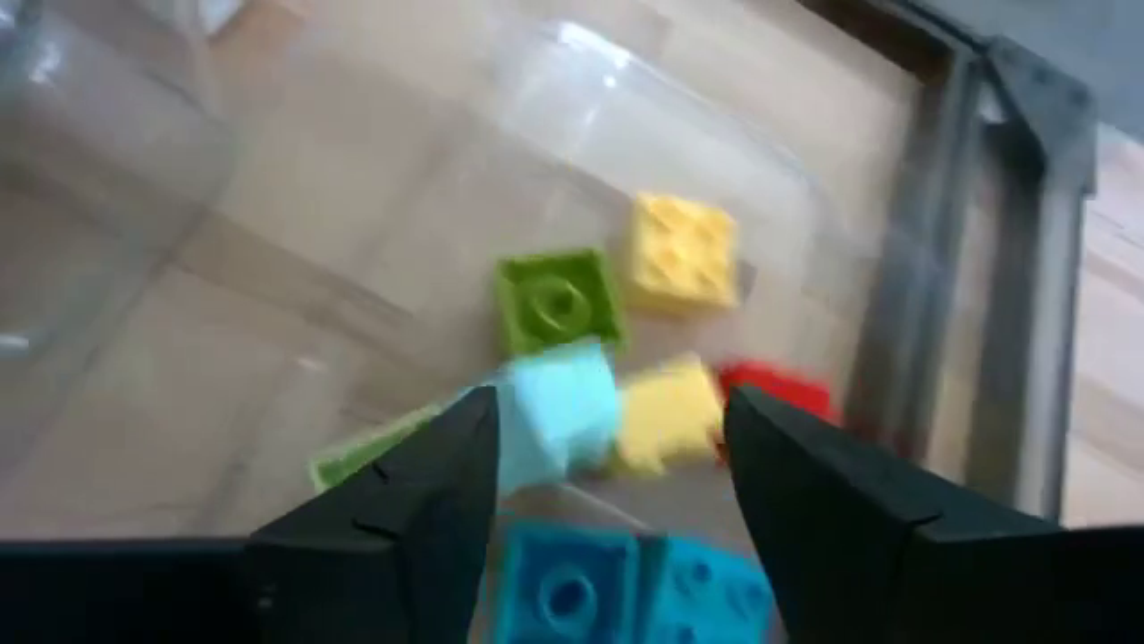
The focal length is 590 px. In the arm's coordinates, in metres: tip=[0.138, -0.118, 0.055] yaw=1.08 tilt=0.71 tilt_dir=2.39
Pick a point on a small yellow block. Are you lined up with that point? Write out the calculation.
Small yellow block: pixel (672, 403)
Spot straight below the gripper: (578, 443)
Gap right in the picture: about 0.029 m
Gap up in the picture: about 0.013 m
Picture right, in the arm's axes = (cos(yaw), sin(yaw)) = (cos(1.08), sin(1.08)) = (0.471, 0.882)
Picture up, in the arm's axes = (-sin(yaw), cos(yaw)) = (-0.882, 0.471)
Move = gap right * picture right + gap up * picture up = 0.029 * (0.471, 0.882) + 0.013 * (-0.882, 0.471) = (0.002, 0.032) m
Target = tip + move = (0.138, -0.118) + (0.002, 0.032) = (0.140, -0.086) m
Length of the move = sqrt(0.002^2 + 0.032^2) = 0.032 m
Lined up (within 0.02 m)? 0.032 >= 0.02, so no
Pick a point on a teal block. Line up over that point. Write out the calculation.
Teal block: pixel (558, 396)
Spot straight below the gripper: (578, 443)
Gap right in the picture: about -0.005 m
Gap up in the picture: about 0.012 m
Picture right, in the arm's axes = (cos(yaw), sin(yaw)) = (cos(1.08), sin(1.08)) = (0.471, 0.882)
Picture up, in the arm's axes = (-sin(yaw), cos(yaw)) = (-0.882, 0.471)
Move = gap right * picture right + gap up * picture up = -0.005 * (0.471, 0.882) + 0.012 * (-0.882, 0.471) = (-0.013, 0.001) m
Target = tip + move = (0.138, -0.118) + (-0.013, 0.001) = (0.125, -0.117) m
Length of the move = sqrt((-0.013)^2 + 0.001^2) = 0.013 m
Already lined up (within 0.02 m)? 0.013 < 0.02, so yes
